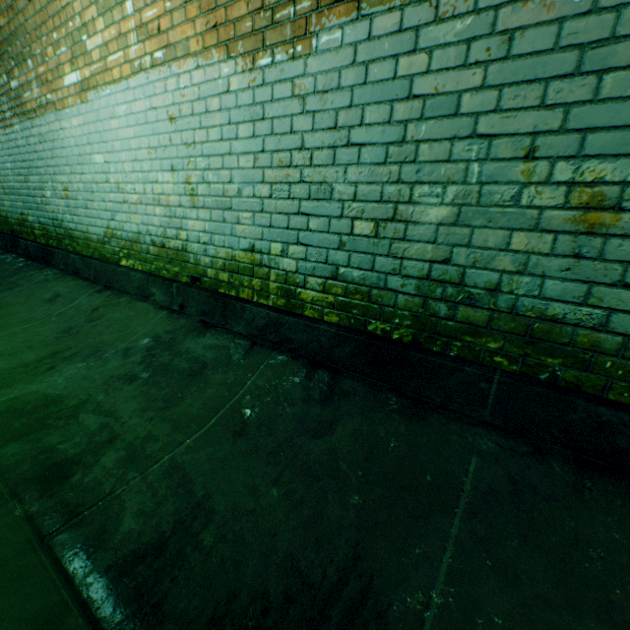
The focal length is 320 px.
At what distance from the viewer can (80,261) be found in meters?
3.79

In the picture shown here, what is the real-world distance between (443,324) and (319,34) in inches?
65.2

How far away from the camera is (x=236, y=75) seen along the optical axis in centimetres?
202

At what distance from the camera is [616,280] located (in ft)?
4.00

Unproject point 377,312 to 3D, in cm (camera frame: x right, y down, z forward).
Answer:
(36, -1, 183)

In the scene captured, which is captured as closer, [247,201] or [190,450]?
[190,450]

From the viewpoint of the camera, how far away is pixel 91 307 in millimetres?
3105

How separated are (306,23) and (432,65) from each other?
30.6 inches

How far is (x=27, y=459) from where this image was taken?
1532 millimetres

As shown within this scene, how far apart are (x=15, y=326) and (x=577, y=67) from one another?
4.32 meters

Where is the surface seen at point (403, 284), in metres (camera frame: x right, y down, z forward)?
(0.48, -0.16, 1.70)

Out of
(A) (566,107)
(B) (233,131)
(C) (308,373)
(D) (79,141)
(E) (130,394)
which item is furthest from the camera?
(D) (79,141)

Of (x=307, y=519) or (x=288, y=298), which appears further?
(x=288, y=298)

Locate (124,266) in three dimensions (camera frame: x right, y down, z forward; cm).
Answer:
(-204, -52, 337)

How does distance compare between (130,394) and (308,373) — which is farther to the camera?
(130,394)

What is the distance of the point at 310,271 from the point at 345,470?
1.17m

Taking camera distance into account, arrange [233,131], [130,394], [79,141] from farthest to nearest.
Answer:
[79,141]
[233,131]
[130,394]

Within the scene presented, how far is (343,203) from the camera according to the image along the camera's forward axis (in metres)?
1.80

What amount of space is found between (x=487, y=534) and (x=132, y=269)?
11.5 ft

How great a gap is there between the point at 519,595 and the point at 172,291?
112 inches

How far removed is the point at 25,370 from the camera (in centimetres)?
228

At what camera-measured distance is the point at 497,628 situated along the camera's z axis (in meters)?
0.95

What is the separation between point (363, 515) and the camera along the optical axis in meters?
1.26
